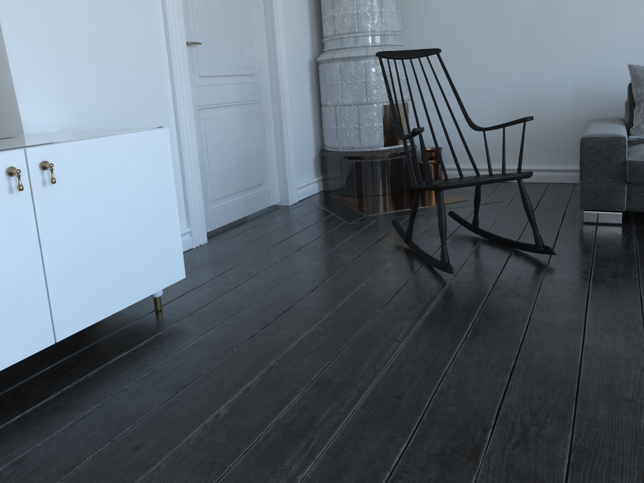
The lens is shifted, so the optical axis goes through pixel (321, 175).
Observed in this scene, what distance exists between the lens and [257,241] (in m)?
3.12

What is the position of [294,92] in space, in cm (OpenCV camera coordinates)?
(-21, -61, 407)

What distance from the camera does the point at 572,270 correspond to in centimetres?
236

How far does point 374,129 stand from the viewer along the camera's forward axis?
4.06m

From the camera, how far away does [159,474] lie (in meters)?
1.28

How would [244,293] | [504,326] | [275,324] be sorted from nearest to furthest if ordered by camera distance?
[504,326] < [275,324] < [244,293]

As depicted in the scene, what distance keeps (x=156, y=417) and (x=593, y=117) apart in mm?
3572

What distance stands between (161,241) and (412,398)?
3.67 feet

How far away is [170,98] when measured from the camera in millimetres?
2938

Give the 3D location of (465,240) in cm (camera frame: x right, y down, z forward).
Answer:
(74, 34, 287)

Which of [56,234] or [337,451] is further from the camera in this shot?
[56,234]

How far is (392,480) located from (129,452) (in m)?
0.65

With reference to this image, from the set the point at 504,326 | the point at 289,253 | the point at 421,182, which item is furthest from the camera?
the point at 289,253

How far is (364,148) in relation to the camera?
409cm

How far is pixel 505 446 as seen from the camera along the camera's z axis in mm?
1288

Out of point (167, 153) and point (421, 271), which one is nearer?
point (167, 153)

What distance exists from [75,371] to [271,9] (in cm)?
269

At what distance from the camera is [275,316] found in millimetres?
2096

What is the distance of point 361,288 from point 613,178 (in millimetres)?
1557

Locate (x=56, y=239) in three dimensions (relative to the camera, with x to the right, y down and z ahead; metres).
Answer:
(-0.83, 0.20, 1.72)

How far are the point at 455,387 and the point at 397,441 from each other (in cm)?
29

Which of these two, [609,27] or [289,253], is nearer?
[289,253]

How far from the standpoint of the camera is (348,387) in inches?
62.2
